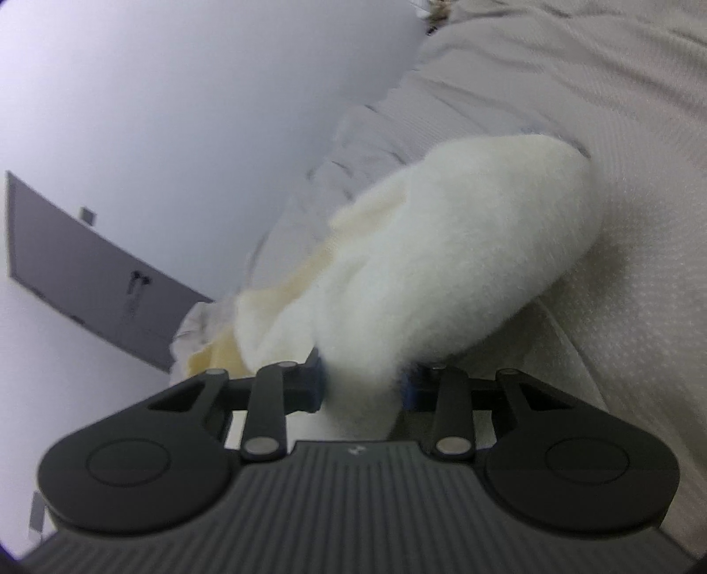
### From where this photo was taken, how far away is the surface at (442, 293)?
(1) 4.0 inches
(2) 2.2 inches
(1) 4.0 inches

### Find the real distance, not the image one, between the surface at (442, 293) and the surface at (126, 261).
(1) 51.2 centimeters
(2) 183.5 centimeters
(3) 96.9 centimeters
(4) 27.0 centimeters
(2) 183.5 centimeters

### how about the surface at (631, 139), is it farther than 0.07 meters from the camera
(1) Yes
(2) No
(1) Yes

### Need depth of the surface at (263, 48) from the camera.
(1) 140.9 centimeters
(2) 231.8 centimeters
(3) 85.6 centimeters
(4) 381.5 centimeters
(3) 85.6 centimeters

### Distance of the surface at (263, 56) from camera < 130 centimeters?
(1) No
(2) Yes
(2) Yes

